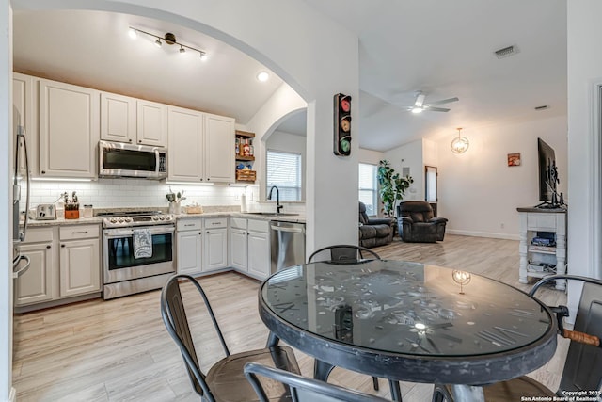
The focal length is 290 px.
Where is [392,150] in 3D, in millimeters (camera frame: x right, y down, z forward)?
(2880, -1595, 8992)

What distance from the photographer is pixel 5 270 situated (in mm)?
1526

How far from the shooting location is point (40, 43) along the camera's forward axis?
302 cm

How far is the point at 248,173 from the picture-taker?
483cm

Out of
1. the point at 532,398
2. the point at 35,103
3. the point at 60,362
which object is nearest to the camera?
the point at 532,398

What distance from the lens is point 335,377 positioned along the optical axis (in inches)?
73.5

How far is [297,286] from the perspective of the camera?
1.33 metres

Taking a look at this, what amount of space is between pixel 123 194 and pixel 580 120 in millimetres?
5131

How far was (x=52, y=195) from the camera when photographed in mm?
3418

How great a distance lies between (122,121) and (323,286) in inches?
142

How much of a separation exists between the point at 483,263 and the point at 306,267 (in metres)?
4.50

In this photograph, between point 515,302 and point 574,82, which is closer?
point 515,302

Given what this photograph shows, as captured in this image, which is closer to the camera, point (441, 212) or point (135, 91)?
point (135, 91)

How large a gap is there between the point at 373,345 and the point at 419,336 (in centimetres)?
15

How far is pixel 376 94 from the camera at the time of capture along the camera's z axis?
17.1 feet

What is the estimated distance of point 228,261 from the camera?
4.36 metres

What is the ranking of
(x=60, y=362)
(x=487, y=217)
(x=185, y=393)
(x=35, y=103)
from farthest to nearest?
(x=487, y=217) > (x=35, y=103) > (x=60, y=362) > (x=185, y=393)

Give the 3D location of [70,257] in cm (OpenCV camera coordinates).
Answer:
(-248, 61, 308)

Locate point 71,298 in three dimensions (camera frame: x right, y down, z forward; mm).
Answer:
(-2536, 1083, 3170)

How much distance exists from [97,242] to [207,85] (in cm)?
250

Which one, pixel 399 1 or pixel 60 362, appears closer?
pixel 60 362

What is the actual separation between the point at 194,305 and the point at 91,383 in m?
1.29

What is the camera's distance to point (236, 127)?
16.5ft
